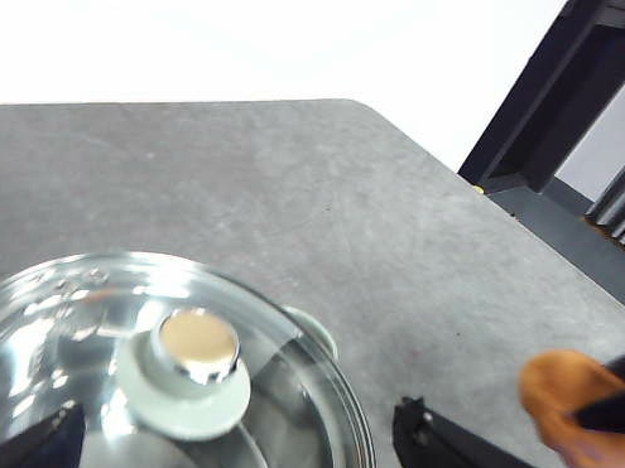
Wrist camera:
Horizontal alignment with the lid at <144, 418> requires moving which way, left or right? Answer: Left
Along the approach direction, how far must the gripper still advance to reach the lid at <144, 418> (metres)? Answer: Roughly 0.117 m
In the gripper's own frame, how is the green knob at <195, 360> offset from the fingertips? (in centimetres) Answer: Left by 2.1 cm, then down by 4.5 cm, then forward by 12.2 cm
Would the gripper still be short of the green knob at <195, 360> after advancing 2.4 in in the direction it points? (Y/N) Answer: Y
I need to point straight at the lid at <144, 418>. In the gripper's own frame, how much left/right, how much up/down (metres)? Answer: Left by 0.045 m, then down by 0.072 m
